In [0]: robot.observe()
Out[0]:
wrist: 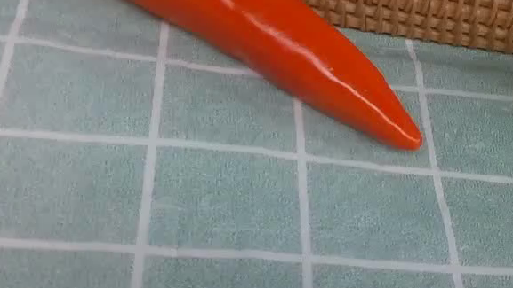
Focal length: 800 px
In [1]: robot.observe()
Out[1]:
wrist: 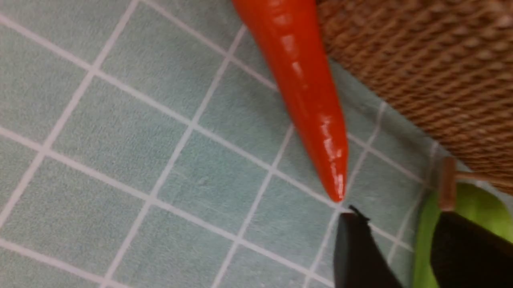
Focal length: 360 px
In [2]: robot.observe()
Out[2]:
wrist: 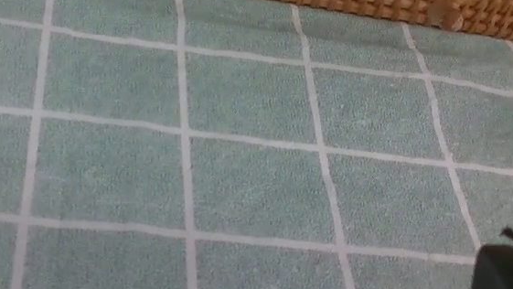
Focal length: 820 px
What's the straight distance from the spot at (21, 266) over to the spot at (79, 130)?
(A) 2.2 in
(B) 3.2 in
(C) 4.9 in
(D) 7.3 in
(A)
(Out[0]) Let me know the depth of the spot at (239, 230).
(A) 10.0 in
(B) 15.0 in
(A)
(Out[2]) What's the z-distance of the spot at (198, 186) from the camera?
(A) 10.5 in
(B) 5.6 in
(A)
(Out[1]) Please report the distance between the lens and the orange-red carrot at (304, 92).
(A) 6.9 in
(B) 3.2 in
(A)
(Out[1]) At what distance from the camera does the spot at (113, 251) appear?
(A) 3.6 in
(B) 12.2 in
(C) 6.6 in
(C)
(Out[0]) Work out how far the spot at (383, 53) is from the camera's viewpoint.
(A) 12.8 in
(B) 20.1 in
(A)
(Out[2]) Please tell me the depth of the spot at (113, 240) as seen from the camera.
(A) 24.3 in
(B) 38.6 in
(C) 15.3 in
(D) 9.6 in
(D)
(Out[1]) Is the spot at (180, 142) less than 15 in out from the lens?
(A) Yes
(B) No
(A)
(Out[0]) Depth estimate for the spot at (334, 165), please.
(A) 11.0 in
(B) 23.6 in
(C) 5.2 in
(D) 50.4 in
(A)
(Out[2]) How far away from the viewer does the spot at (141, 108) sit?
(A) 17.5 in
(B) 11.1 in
(B)
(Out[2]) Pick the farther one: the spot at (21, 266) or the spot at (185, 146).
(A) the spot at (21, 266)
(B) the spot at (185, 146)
(B)
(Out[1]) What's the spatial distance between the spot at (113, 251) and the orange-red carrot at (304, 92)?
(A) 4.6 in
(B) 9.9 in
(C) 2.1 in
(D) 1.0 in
(A)
